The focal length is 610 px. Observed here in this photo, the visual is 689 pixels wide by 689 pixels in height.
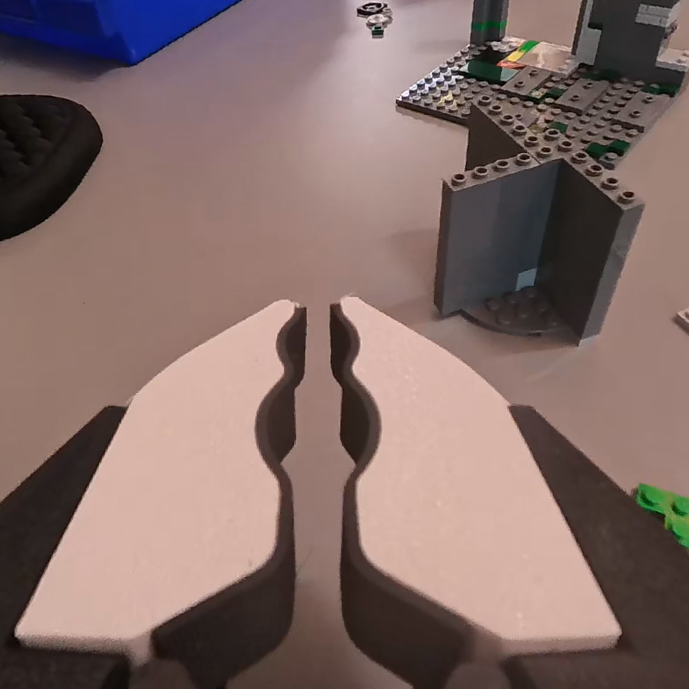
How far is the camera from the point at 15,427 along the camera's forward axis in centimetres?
22.3

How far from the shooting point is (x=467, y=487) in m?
0.08

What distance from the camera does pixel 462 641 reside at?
0.214 feet

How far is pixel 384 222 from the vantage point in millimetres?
288

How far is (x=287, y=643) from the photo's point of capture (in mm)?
169

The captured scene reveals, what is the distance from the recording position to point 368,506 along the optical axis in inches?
3.09

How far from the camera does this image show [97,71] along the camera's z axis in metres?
0.42

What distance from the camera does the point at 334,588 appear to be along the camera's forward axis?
17.8cm

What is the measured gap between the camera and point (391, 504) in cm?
7.9
